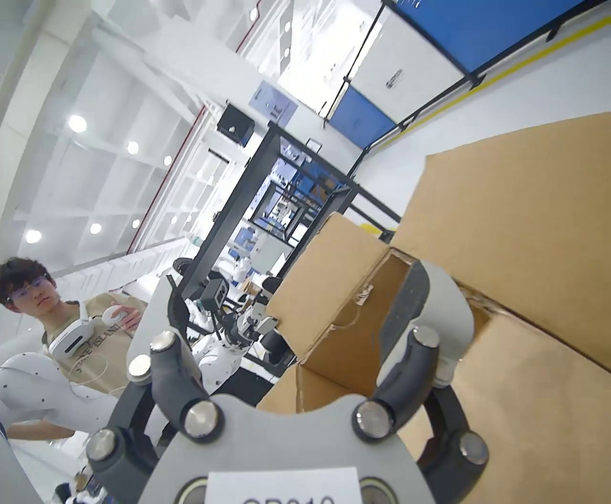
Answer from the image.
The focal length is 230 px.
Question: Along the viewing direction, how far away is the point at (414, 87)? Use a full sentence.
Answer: The point at (414, 87) lies at roughly 250.7 centimeters from the camera.

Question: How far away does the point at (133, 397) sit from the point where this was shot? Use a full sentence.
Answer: The point at (133, 397) has a depth from the camera of 7.3 centimeters.

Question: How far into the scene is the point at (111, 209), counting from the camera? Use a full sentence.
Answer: The distance between the lens and the point at (111, 209) is 479.6 centimeters.

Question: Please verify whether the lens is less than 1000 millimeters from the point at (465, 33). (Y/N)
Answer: N.

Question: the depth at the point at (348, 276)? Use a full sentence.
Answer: The point at (348, 276) lies at roughly 34.8 centimeters from the camera.

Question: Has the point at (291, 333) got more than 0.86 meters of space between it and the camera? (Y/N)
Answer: N.

